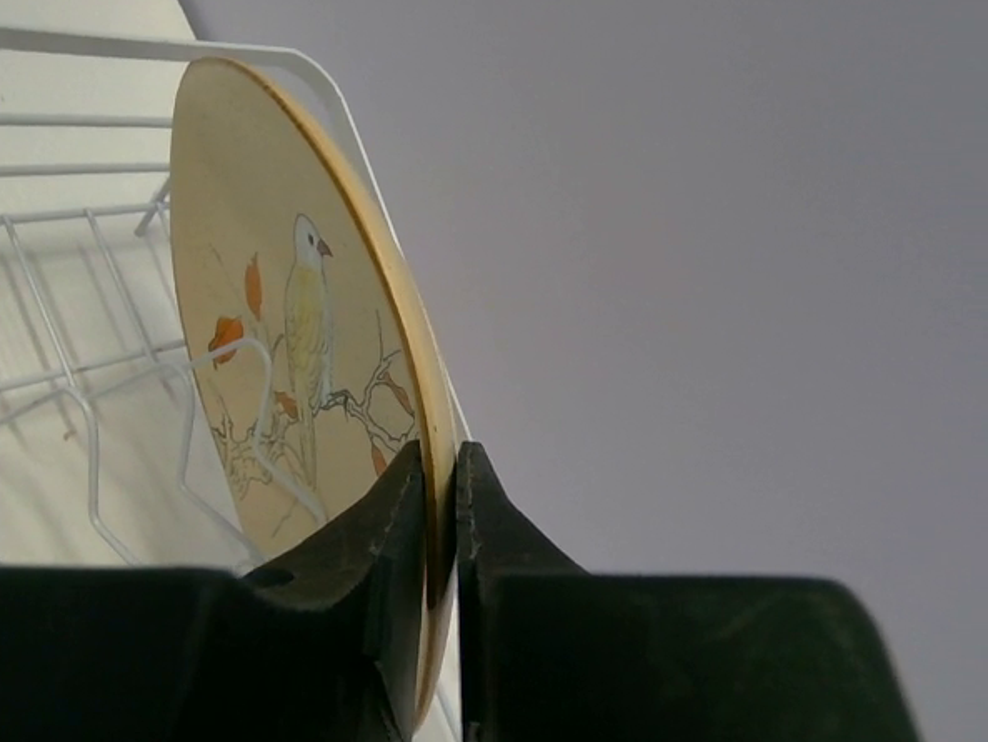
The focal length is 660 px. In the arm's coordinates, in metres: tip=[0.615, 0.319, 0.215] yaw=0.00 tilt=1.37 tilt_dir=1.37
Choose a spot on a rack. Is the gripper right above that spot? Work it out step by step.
Rack: at (20, 170)
Spot straight below the gripper: (140, 543)
Offset right in the picture ≈ -0.079 m
Offset up in the picture ≈ 0.140 m
Picture right, in the arm's axes = (cos(yaw), sin(yaw)) = (cos(0.00), sin(0.00)) = (1.000, 0.000)
Picture up, in the arm's axes = (-sin(yaw), cos(yaw)) = (0.000, 1.000)
Move = offset right × picture right + offset up × picture up = -0.079 × (1.000, 0.000) + 0.140 × (0.000, 1.000) = (-0.079, 0.140) m
Goal = tip + move = (0.615, 0.319) + (-0.079, 0.140) = (0.536, 0.459) m
Length of the move = √((-0.079)² + 0.140²) = 0.161 m
Lined up (within 0.02 m)? 0.161 ≥ 0.02, so no
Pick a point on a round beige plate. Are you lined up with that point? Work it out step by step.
Round beige plate: at (289, 314)
Spot straight below the gripper: (140, 543)
Offset right in the picture ≈ -0.016 m (as if seen from straight overhead; perspective puts the point's pixel right of the landing spot)
Offset up in the picture ≈ 0.050 m
Picture right, in the arm's axes = (cos(yaw), sin(yaw)) = (cos(0.00), sin(0.00)) = (1.000, 0.000)
Picture up, in the arm's axes = (-sin(yaw), cos(yaw)) = (0.000, 1.000)
Move = offset right × picture right + offset up × picture up = -0.016 × (1.000, 0.000) + 0.050 × (0.000, 1.000) = (-0.016, 0.050) m
Goal = tip + move = (0.615, 0.319) + (-0.016, 0.050) = (0.599, 0.369) m
Length of the move = √((-0.016)² + 0.050²) = 0.052 m
Lined up (within 0.02 m)? 0.052 ≥ 0.02, so no
